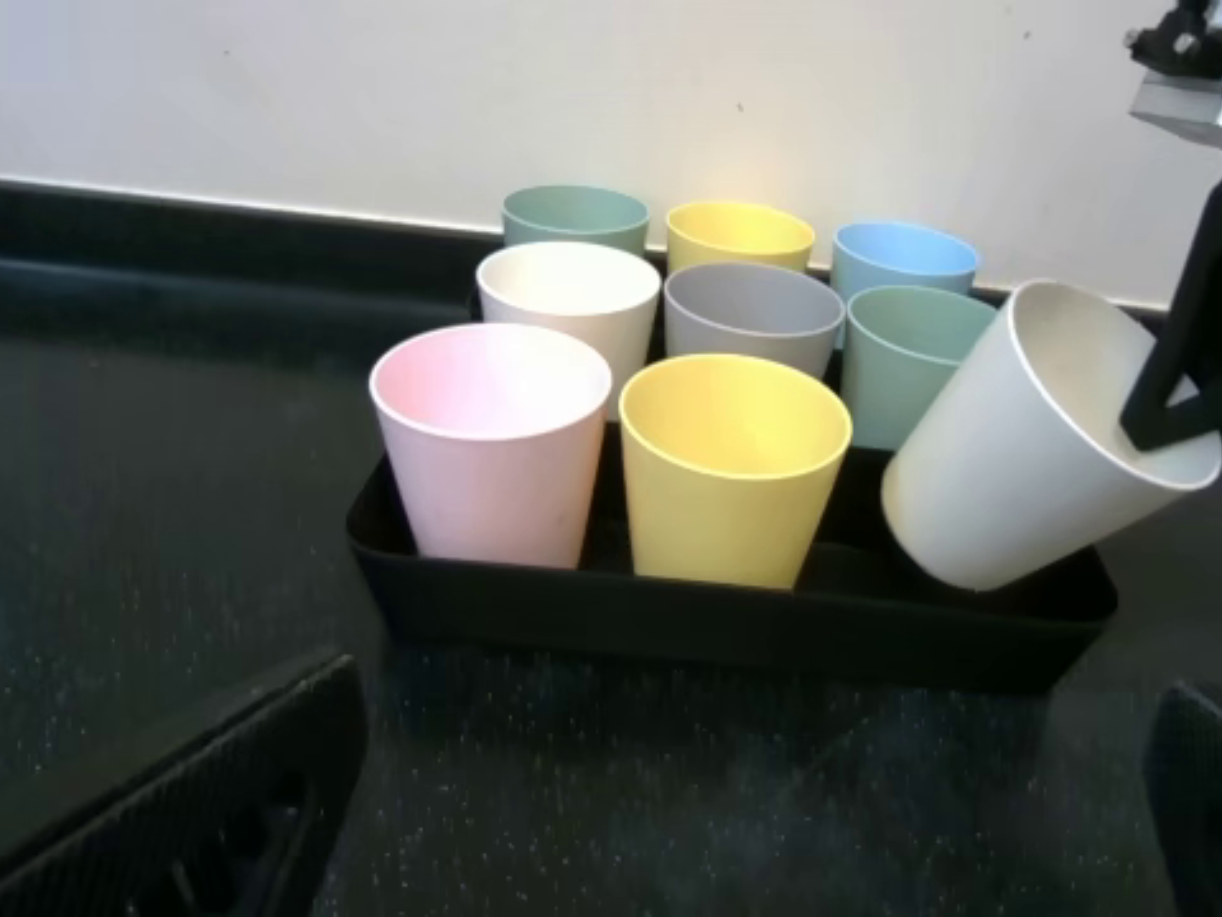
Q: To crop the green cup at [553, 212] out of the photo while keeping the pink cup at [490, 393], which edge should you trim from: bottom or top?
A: Top.
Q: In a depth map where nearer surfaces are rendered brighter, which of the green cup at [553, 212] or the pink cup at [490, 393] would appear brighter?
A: The pink cup.
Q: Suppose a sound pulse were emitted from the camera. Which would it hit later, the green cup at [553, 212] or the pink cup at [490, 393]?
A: The green cup.
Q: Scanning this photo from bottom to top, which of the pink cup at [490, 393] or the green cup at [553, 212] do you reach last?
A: The green cup.
